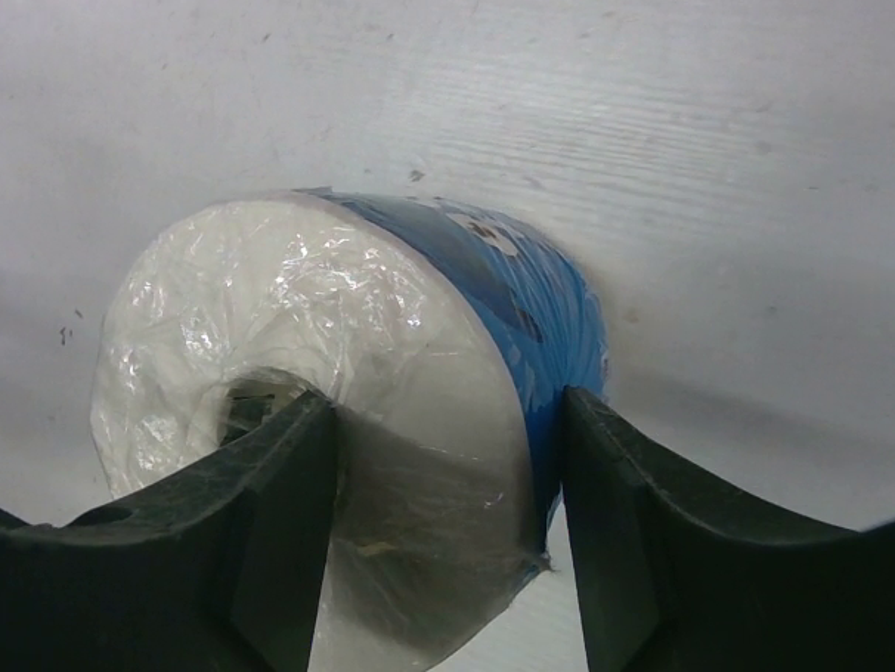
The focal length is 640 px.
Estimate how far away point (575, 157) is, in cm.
22.0
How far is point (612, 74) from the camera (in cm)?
21.3
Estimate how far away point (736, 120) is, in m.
0.20
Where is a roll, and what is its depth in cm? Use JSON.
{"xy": [403, 303], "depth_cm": 11.5}
